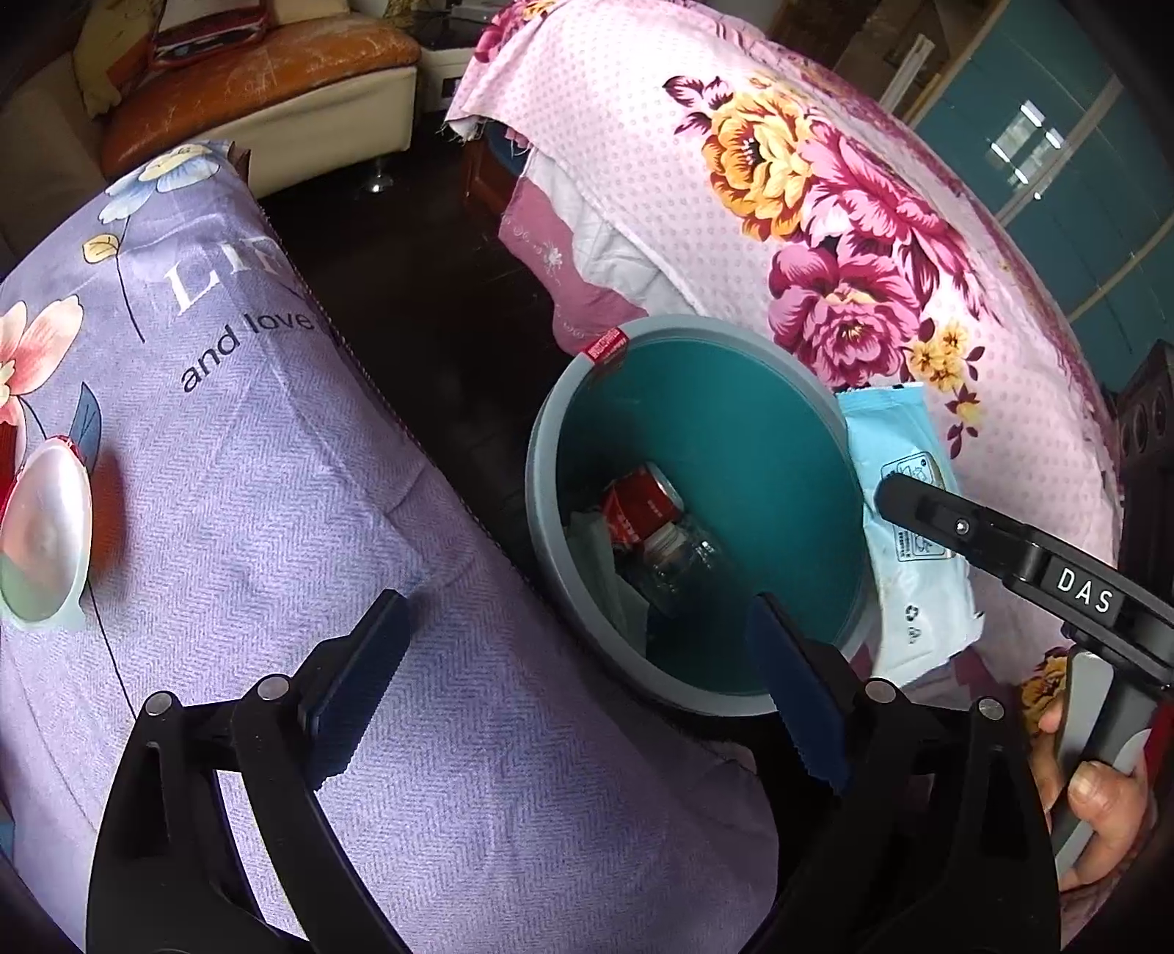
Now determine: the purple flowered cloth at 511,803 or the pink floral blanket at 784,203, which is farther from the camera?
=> pink floral blanket
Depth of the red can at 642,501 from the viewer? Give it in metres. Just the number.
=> 0.381
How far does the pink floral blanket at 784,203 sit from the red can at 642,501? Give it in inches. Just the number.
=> 10.7
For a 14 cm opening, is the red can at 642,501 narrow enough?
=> Yes
